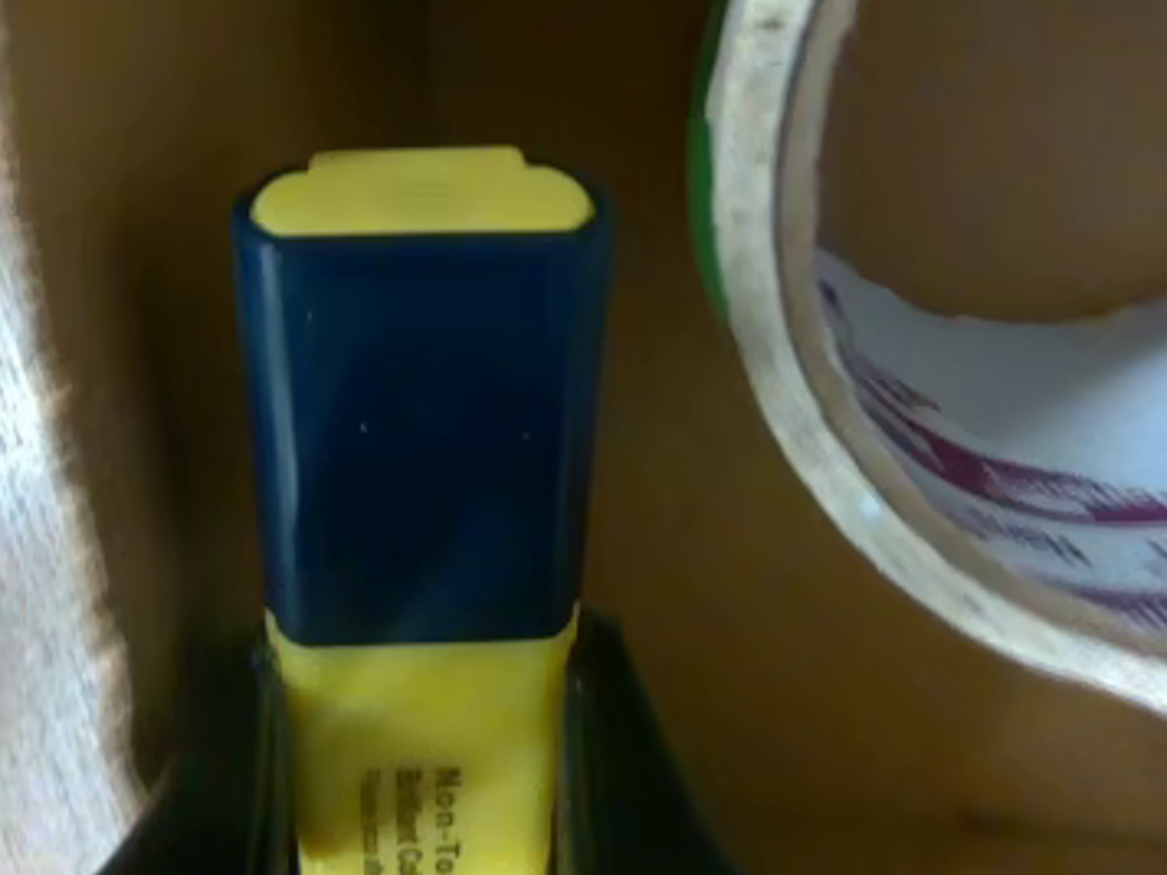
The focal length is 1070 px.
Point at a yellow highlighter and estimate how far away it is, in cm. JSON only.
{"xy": [421, 253], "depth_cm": 7.2}
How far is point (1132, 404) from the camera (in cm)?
12.4
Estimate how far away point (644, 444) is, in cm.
17.2
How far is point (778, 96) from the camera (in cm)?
7.7
